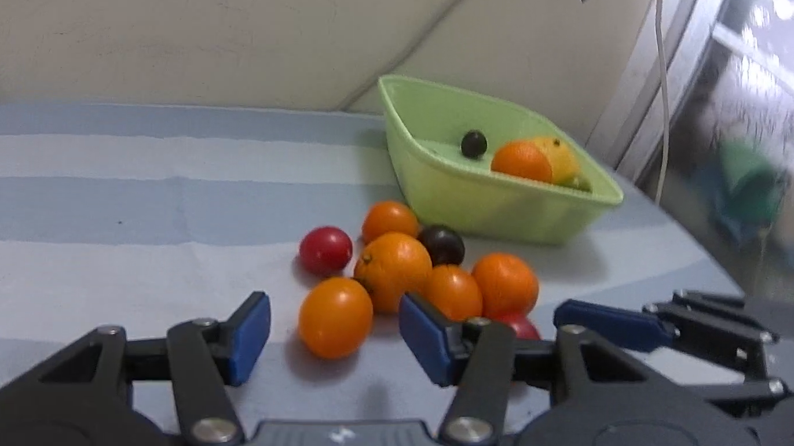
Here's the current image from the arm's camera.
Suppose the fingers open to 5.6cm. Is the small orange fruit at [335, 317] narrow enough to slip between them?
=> yes
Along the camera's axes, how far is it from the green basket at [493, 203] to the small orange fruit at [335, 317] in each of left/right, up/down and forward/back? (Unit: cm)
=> left: 9.2cm, then down: 4.3cm, then back: 8.4cm
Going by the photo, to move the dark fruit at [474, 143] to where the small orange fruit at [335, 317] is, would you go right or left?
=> left
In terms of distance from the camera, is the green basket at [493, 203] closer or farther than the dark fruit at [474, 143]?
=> closer
